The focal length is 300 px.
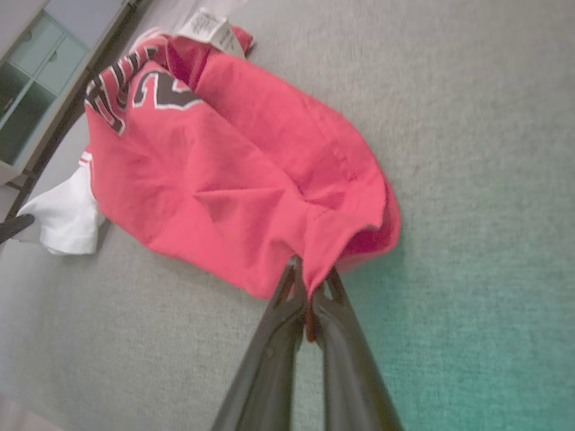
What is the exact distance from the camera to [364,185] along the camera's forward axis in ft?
0.465

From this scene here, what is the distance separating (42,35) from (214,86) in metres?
2.424

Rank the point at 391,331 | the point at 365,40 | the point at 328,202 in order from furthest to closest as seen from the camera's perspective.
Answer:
1. the point at 365,40
2. the point at 328,202
3. the point at 391,331

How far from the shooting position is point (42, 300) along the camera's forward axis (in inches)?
12.13

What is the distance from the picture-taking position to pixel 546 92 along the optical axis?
11.7 cm

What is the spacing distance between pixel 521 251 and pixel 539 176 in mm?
31

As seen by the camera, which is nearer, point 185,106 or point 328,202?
point 328,202

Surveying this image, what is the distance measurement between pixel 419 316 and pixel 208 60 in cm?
21.9

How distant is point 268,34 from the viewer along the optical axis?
0.262 meters

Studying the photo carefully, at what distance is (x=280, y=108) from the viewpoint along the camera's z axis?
0.591 feet

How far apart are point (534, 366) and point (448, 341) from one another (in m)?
0.028

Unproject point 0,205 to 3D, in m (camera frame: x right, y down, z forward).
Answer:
(-1.741, -0.064, 1.847)

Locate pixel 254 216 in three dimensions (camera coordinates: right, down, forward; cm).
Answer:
(-1.6, 0.1, 15.0)

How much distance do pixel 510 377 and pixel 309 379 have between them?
76 millimetres

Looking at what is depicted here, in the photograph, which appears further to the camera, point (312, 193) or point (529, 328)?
point (312, 193)

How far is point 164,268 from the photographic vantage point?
20.8 centimetres

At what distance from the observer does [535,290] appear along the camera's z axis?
96 millimetres

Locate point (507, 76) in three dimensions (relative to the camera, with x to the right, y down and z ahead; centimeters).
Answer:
(9.8, -6.3, 12.9)

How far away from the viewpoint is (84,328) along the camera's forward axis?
0.806 ft

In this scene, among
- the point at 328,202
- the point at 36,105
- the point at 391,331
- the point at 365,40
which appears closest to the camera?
the point at 391,331

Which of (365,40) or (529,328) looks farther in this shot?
(365,40)

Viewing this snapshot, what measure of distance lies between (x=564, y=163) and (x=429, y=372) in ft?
0.310

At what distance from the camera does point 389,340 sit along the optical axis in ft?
0.381
